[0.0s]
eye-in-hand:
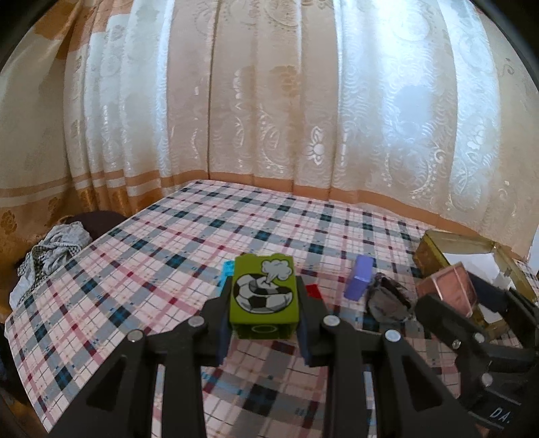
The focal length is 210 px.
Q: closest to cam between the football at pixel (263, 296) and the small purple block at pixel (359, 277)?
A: the football
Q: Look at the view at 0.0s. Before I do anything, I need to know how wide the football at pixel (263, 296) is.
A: 31 millimeters
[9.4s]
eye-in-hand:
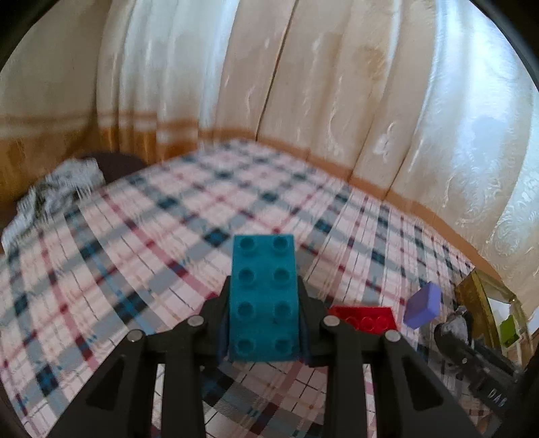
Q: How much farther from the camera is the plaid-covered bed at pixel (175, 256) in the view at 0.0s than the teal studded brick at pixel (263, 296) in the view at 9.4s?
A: 169 millimeters
